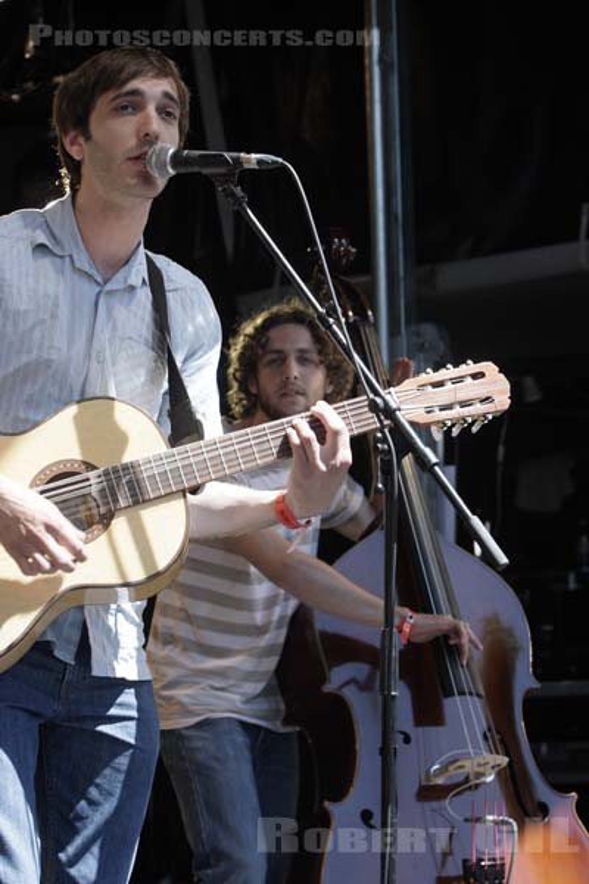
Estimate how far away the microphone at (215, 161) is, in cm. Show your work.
Edge pixels: (147, 156), (279, 168)
Physical span parallel to the image plane ≈ 23.5 cm
Span in the image = √((279 − 147)² + (168 − 156)²) = 133 px
Focal length ≈ 2590 px
Depth = focal length × physical span ÷ span in the image = 2590 × 23.5 ÷ 133 = 457.6 cm
